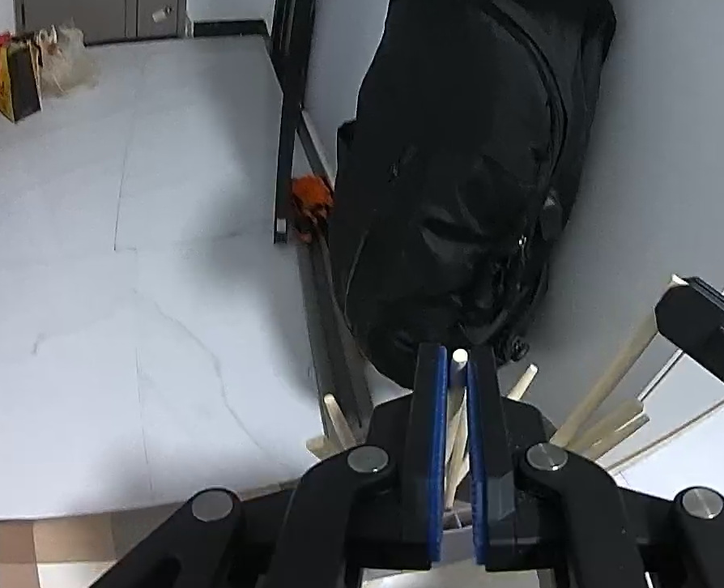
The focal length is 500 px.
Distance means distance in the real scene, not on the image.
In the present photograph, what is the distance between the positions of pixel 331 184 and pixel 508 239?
0.845m

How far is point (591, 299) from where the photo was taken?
432 millimetres

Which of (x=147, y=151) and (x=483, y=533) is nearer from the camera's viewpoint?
(x=483, y=533)

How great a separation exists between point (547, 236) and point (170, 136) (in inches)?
50.82

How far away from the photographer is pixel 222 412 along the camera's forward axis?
0.817 meters

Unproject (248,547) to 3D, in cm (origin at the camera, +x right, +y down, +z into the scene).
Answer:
(-1.9, 3.9, 6.9)

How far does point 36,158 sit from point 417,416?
1.539 m

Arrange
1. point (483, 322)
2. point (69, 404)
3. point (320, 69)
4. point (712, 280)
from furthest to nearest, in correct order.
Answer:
point (320, 69) → point (69, 404) → point (483, 322) → point (712, 280)

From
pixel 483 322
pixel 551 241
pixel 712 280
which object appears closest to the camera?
pixel 712 280

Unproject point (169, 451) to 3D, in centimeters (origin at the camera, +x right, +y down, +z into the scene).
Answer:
(-32.0, 25.9, 74.8)

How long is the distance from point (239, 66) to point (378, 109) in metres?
1.585

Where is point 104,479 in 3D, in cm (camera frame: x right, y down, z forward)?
(-42.5, 30.2, 69.0)

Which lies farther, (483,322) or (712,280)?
(483,322)

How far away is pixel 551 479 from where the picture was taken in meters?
0.070

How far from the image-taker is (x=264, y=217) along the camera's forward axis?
1173mm

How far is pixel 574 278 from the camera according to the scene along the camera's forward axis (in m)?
0.450

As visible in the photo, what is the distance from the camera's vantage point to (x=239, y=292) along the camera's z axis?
1002 mm

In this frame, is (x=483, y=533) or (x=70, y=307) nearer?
(x=483, y=533)

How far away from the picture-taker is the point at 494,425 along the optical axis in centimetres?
8.4

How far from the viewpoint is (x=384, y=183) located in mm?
458

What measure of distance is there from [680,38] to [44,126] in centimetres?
168.7

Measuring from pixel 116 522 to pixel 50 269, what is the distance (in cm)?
58.3

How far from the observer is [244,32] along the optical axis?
204.0 cm
